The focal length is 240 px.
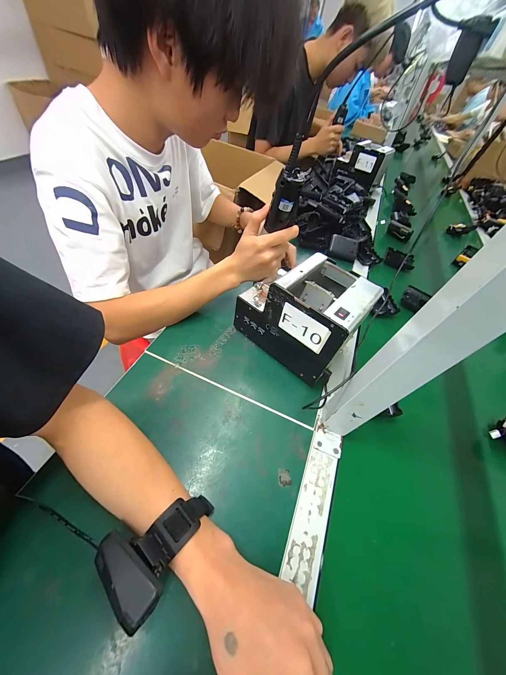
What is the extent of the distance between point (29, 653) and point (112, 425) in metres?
0.191

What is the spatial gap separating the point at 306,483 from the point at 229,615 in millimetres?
156

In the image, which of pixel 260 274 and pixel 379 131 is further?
pixel 379 131

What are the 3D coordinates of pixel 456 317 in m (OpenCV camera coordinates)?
(0.148, -0.014, 0.177)

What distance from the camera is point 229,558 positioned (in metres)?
0.239

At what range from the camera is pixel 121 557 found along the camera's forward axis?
0.719ft

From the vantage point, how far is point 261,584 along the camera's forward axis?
0.227m

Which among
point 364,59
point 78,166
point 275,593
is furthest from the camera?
point 364,59

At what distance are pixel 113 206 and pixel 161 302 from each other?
0.173 metres

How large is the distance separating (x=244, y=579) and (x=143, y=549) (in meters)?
0.098

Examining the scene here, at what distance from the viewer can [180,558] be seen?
22.8cm

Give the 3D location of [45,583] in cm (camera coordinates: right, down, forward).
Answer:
(-20.0, 23.8, 23.6)

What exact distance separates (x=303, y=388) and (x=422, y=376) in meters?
0.200

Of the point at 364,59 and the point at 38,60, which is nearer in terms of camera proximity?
the point at 364,59

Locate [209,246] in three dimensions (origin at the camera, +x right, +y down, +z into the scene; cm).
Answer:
(-14.5, -30.6, 81.9)

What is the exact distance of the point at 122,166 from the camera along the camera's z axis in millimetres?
406

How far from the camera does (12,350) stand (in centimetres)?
17.8

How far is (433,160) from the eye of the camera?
1.700m

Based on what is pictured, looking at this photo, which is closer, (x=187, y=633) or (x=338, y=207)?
(x=187, y=633)

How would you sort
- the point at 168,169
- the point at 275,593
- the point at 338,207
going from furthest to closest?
the point at 338,207 > the point at 168,169 > the point at 275,593

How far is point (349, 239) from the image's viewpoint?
67.0cm

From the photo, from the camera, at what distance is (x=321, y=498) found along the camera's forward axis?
0.317 m

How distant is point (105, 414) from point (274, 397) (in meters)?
0.232
